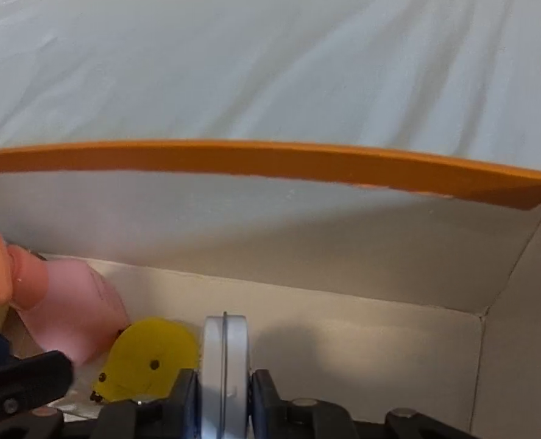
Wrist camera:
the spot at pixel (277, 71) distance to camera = 30.7 centimeters.
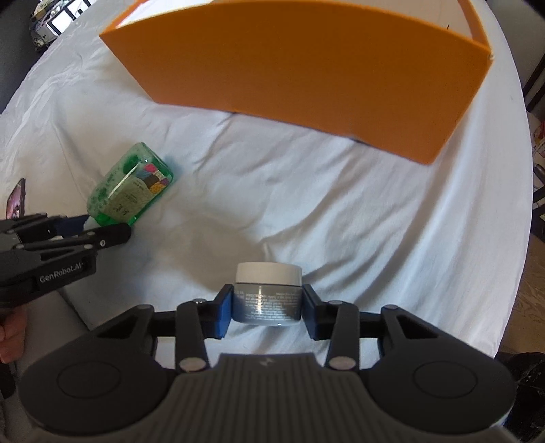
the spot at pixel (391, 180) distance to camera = 17.3 centimeters.
